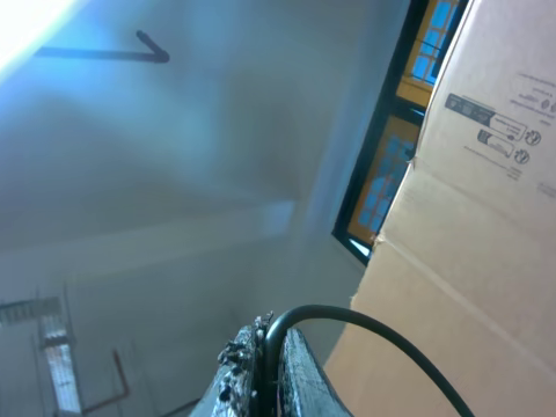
depth to the spot at (2, 344) (feet):
7
the spot at (123, 278) camera distance (feet):
8
measured distance the spot at (494, 250) to the spot at (151, 126) (feet):
7
the spot at (248, 82) depth (from camera) (feet):
8
the spot at (293, 112) z distance from camera (feet):
9
depth at the spot at (151, 126) (feet):
7
distance the spot at (2, 344) to the spot at (224, 299) (feet):
5
